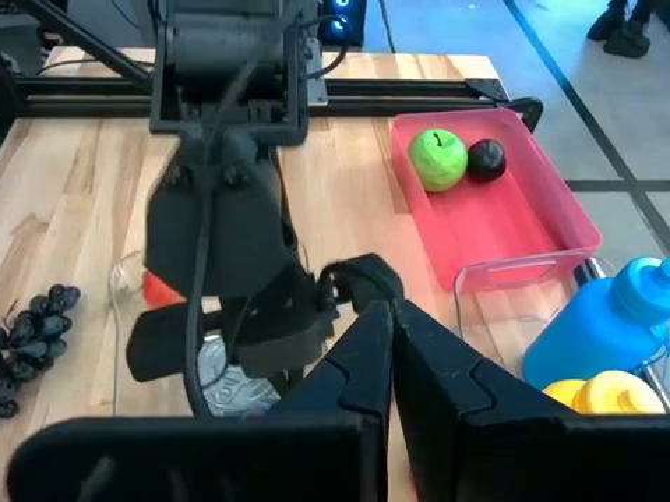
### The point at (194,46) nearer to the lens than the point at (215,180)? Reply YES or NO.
NO.

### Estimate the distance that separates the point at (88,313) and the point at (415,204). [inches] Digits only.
15.3

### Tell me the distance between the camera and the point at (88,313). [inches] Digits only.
18.9

